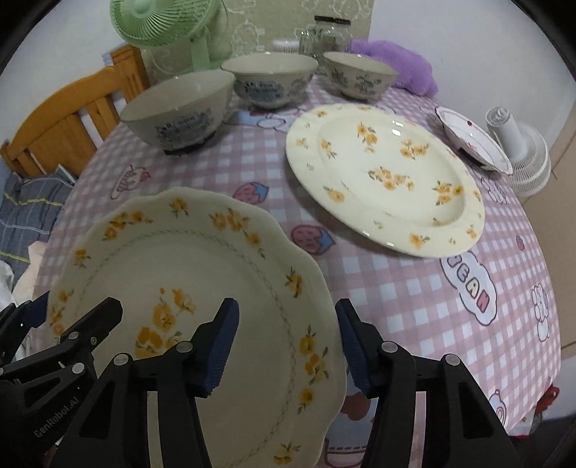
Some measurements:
If I'm looking through this camera, how far away is the round plate at <385, 176>? No need to be exact. -> 20 cm
Can you tell if the table at <414, 303> is closer to the camera than the spot at pixel <281, 434>? -> No
The scalloped plate at <201, 299> — depth? No need to be exact. -> 13 cm
